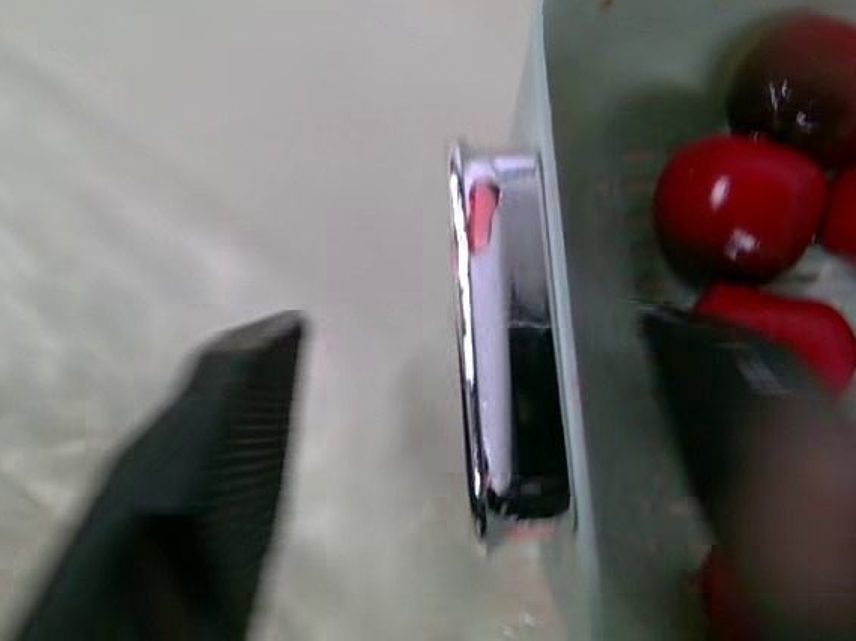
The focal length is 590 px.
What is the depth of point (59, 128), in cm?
14.3
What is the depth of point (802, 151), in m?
0.118
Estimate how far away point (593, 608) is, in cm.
7.3
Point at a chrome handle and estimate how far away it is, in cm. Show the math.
Location: (504, 369)
Opposite edges: (493, 152), (522, 520)
Size in the image = sqrt((522 - 493)**2 + (520 - 152)**2) = 369 px
Actual size ~ 4.9 cm
Depth = focal length * actual size / size in the image = 590 * 4.9 / 369 = 7.8 cm
